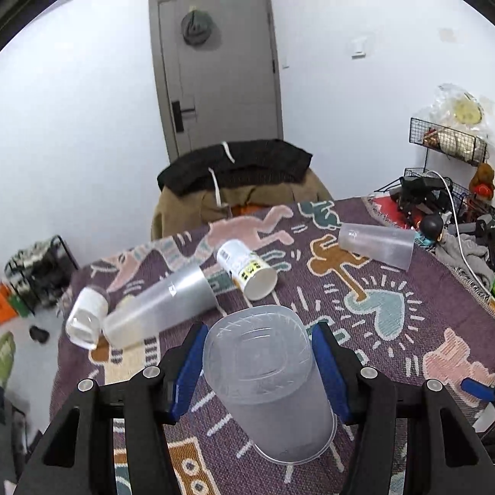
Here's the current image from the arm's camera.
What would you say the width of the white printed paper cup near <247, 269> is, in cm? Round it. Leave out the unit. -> 6
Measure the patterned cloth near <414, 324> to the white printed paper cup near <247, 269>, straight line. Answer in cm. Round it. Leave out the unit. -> 29
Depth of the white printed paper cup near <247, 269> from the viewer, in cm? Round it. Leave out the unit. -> 36
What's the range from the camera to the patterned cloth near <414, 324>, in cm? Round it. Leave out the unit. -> 31
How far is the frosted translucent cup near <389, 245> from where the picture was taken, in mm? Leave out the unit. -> 391
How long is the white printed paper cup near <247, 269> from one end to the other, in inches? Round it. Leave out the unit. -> 5
